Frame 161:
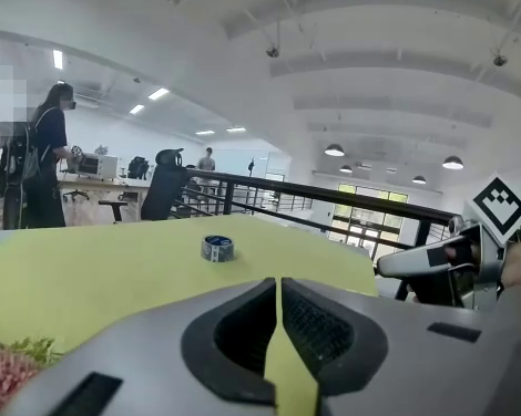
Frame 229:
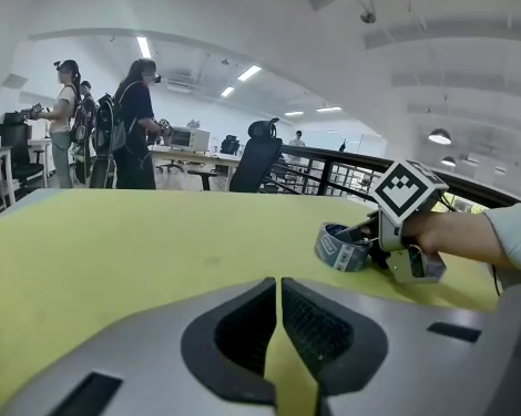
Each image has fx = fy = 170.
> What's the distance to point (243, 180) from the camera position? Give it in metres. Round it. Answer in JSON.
{"result_m": 1.2}
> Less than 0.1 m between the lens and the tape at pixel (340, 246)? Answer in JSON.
{"result": false}
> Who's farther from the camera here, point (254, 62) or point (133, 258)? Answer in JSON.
{"result": "point (254, 62)"}
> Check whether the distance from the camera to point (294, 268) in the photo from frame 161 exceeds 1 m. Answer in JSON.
{"result": false}
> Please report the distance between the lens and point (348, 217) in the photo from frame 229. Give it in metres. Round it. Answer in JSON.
{"result_m": 0.5}
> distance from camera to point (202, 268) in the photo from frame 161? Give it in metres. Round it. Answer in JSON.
{"result_m": 0.4}
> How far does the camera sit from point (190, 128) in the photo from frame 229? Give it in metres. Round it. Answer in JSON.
{"result_m": 1.7}
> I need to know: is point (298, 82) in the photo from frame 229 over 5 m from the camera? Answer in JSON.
{"result": false}
